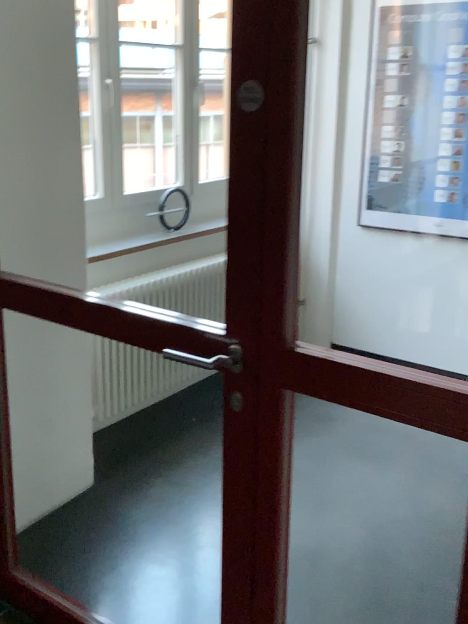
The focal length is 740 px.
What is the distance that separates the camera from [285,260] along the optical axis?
1.53 metres

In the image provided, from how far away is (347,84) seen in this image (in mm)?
4164

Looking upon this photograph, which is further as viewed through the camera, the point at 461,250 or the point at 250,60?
the point at 461,250

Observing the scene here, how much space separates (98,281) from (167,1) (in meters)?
1.57

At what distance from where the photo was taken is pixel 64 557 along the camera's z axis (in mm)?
2641

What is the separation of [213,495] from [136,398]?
72 cm

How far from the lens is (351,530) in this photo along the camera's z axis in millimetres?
2837

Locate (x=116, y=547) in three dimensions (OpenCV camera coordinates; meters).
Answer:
(-0.43, 0.85, 2.70)

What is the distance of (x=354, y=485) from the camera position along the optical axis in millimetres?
3142

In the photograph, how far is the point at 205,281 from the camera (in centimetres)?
376

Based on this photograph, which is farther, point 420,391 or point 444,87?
point 444,87

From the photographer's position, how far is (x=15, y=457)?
2.71 m

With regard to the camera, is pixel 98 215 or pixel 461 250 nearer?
pixel 98 215

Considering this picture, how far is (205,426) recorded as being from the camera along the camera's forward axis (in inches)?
146

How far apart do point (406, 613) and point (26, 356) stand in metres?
1.54

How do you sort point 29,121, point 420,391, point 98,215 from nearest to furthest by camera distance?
1. point 420,391
2. point 29,121
3. point 98,215

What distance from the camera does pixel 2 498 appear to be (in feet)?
7.57

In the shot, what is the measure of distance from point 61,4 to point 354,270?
8.17 feet

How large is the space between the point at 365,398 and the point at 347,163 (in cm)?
301

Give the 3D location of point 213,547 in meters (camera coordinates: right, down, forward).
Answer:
(-0.08, 0.85, 2.71)

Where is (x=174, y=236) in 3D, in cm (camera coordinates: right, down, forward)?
(-32, -41, 397)

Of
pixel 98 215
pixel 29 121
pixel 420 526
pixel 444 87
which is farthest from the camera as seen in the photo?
pixel 444 87

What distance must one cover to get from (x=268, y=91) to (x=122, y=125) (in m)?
2.34
